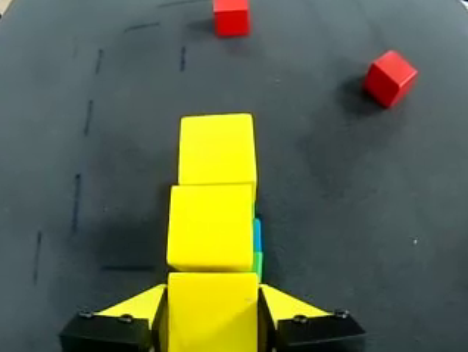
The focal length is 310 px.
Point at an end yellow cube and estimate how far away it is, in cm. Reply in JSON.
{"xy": [218, 143], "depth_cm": 12.4}
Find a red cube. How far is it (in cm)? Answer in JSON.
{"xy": [392, 75], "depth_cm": 20.0}
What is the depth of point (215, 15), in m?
0.249
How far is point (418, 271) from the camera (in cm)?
17.1
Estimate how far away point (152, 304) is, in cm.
9.6
